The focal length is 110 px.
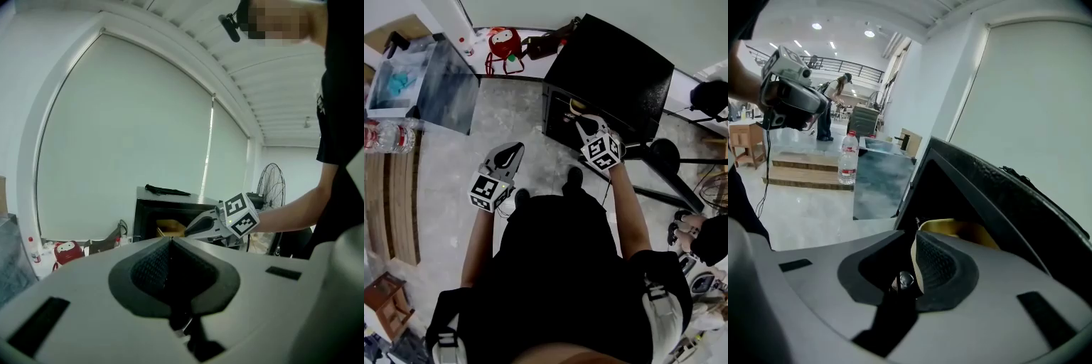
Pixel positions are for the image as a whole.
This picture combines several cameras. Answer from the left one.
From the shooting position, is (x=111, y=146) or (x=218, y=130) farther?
(x=218, y=130)

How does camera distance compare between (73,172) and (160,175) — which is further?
(160,175)

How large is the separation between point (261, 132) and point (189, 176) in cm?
295.8

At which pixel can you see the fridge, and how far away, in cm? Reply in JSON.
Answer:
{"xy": [153, 213], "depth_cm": 29.2}

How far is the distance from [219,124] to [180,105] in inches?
32.56

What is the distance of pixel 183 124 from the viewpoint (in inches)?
46.46

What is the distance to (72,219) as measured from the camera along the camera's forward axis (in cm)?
55.7

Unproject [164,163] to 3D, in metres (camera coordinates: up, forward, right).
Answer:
(0.195, 1.080, -0.177)

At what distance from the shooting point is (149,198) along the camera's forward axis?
1.009 feet

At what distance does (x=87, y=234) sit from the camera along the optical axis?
0.638 m

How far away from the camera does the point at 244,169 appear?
2.522 metres

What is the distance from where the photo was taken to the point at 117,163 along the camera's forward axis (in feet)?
2.569

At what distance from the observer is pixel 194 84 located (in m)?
1.241

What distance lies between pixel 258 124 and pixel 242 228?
335.3 centimetres

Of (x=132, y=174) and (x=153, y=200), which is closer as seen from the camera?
(x=153, y=200)

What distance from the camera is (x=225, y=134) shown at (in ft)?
5.910

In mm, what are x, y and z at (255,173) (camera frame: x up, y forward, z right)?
(234, 2593, 1947)

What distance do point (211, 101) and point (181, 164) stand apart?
48.72 inches
